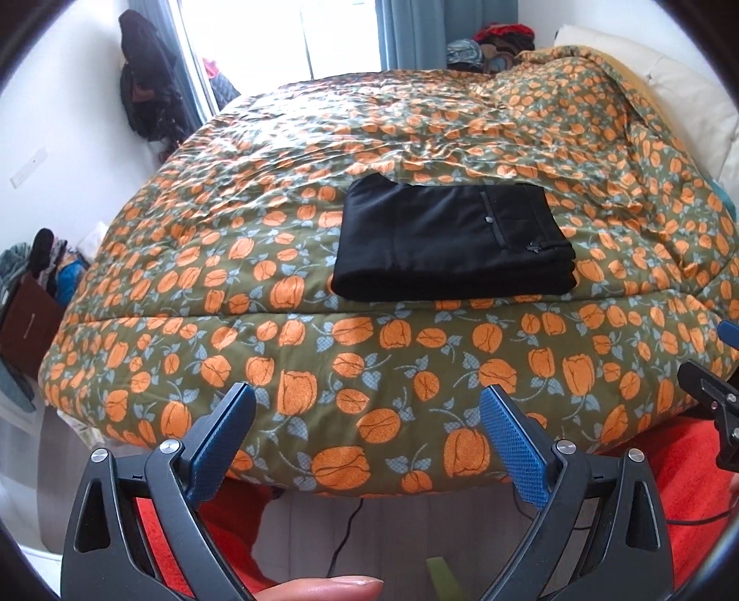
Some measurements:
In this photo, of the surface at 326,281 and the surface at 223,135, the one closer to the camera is the surface at 326,281.
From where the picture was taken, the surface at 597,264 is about 33.0 centimetres away.
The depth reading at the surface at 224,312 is 35.6 centimetres.
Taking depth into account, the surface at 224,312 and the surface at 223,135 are 89.6 centimetres apart.
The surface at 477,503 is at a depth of 53.5 centimetres.
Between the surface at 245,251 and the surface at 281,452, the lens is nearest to the surface at 281,452.
